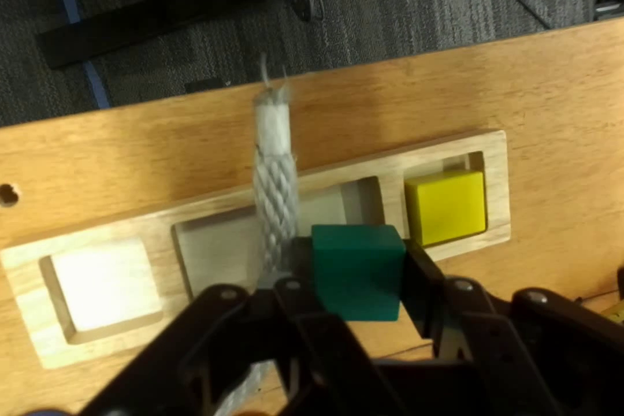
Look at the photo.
Q: Do you know how wide the yellow cuboid is?
A. 0.036 meters
B. 0.023 meters
A: A. 0.036 meters
Q: Let me know the depth of the yellow cuboid.
A. 0.107 meters
B. 0.189 meters
C. 0.060 meters
A: B. 0.189 meters
Q: Find the depth of the grained wooden table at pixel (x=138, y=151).
A. 0.258 meters
B. 0.170 meters
C. 0.598 meters
D. 0.393 meters
A: B. 0.170 meters
